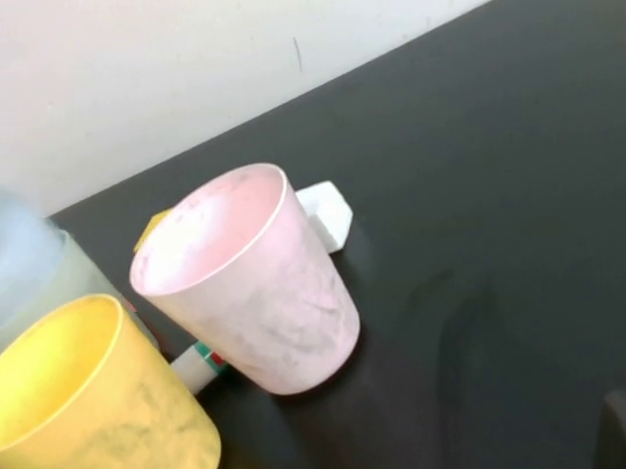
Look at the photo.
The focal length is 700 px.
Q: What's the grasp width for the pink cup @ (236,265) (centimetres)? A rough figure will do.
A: 6 cm wide.
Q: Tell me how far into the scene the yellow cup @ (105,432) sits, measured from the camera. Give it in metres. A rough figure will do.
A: Somewhere near 0.22 m.
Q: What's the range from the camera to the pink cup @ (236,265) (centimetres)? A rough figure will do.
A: Roughly 22 cm from the viewpoint.
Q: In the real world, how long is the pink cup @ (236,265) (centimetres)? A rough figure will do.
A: Around 9 cm long.
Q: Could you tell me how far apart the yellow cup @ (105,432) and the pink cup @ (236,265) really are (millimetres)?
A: About 65 mm apart.
